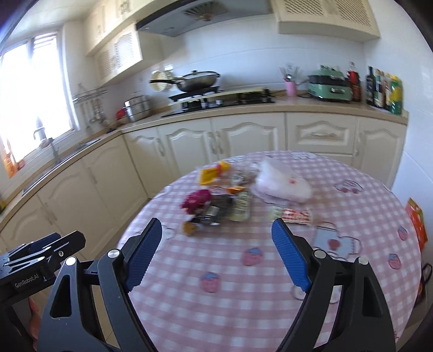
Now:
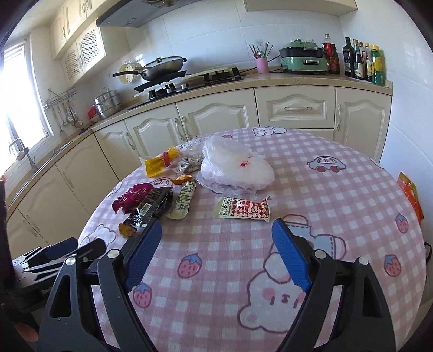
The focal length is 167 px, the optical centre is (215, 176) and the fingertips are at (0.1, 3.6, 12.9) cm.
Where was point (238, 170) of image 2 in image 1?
[287, 186]
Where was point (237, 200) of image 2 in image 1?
[286, 209]
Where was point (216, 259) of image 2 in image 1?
[273, 251]
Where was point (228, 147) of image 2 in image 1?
[278, 167]
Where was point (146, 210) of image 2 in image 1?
[214, 212]
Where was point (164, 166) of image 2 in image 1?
[215, 176]
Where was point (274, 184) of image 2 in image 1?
[311, 199]
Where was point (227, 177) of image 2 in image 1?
[279, 191]
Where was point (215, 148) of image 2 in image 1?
[269, 167]
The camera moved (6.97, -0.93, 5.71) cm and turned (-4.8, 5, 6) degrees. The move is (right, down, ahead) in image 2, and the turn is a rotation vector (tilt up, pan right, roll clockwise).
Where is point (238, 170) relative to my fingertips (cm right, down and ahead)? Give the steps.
Same point in image 1: (287, 186)
Lens distortion: too large to triangulate
Depth by eye ≈ 21.2 cm
Right of the camera = (x − centre x) × depth / focal length = (238 − 215) × 21.2 / 167 = 2.9 cm
Down from the camera = (y − centre y) × depth / focal length = (170 − 176) × 21.2 / 167 = -0.8 cm
Offset = (right, down, depth) − fingertips = (2.9, -0.8, 21.2) − (0.1, 3.6, 12.9) = (2.8, -4.4, 8.3) cm
Would the fingertips close on that exact spot? no
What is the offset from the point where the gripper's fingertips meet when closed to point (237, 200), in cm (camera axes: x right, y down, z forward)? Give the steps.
Same point in image 1: (286, 209)
Lens distortion: too large to triangulate
Depth by eye ≈ 21.0 cm
Right of the camera = (x − centre x) × depth / focal length = (237 − 215) × 21.0 / 167 = 2.8 cm
Down from the camera = (y − centre y) × depth / focal length = (200 − 176) × 21.0 / 167 = 3.0 cm
Offset = (right, down, depth) − fingertips = (2.8, 3.0, 21.0) − (0.1, 3.6, 12.9) = (2.7, -0.6, 8.1) cm
Would the fingertips close on that exact spot? no
